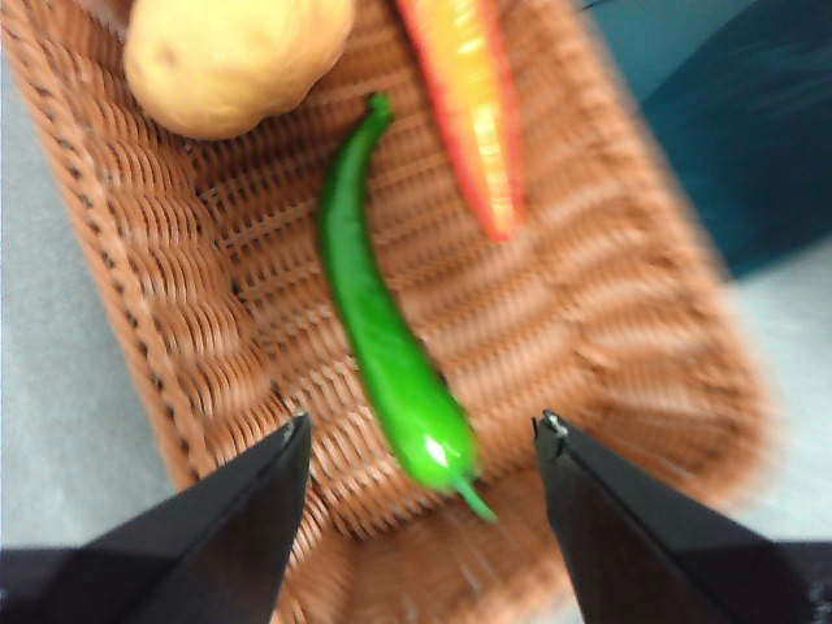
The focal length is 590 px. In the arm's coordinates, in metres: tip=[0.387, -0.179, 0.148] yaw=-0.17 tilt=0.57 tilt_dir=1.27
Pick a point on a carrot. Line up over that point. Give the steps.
Carrot: at (476, 104)
Going straight down, the gripper lands at: (408, 446)
Offset right in the image ≈ 0.026 m
Offset up in the image ≈ 0.131 m
Image right, in the arm's axes = (cos(yaw), sin(yaw)) = (cos(-0.17), sin(-0.17)) = (0.986, -0.169)
Image up, in the arm's axes = (-sin(yaw), cos(yaw)) = (0.169, 0.986)
Move = offset right · image right + offset up · image up = 0.026 · (0.986, -0.169) + 0.131 · (0.169, 0.986) = (0.048, 0.125) m
New position = tip + move = (0.387, -0.179) + (0.048, 0.125) = (0.435, -0.054) m
Distance to move = √(0.048² + 0.125²) = 0.134 m
Lined up to begin with (within 0.02 m)? 0.134 ≥ 0.02, so no
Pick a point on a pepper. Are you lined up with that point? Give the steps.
Pepper: at (384, 326)
Going straight down, the gripper lands at: (408, 446)
Offset right in the image ≈ -0.009 m
Offset up in the image ≈ 0.044 m
Image right, in the arm's axes = (cos(yaw), sin(yaw)) = (cos(-0.17), sin(-0.17)) = (0.986, -0.169)
Image up, in the arm's axes = (-sin(yaw), cos(yaw)) = (0.169, 0.986)
Move = offset right · image right + offset up · image up = -0.009 · (0.986, -0.169) + 0.044 · (0.169, 0.986) = (-0.001, 0.045) m
New position = tip + move = (0.387, -0.179) + (-0.001, 0.045) = (0.386, -0.134) m
Distance to move = √((-0.001)² + 0.045²) = 0.045 m
Lined up (within 0.02 m)? 0.045 ≥ 0.02, so no
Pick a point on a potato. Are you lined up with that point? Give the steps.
Potato: at (228, 57)
Going straight down, the gripper lands at: (408, 446)
Offset right in the image ≈ -0.064 m
Offset up in the image ≈ 0.134 m
Image right, in the arm's axes = (cos(yaw), sin(yaw)) = (cos(-0.17), sin(-0.17)) = (0.986, -0.169)
Image up, in the arm's axes = (-sin(yaw), cos(yaw)) = (0.169, 0.986)
Move = offset right · image right + offset up · image up = -0.064 · (0.986, -0.169) + 0.134 · (0.169, 0.986) = (-0.040, 0.143) m
New position = tip + move = (0.387, -0.179) + (-0.040, 0.143) = (0.347, -0.036) m
Distance to move = √((-0.040)² + 0.143²) = 0.148 m
Lined up (within 0.02 m)? 0.148 ≥ 0.02, so no
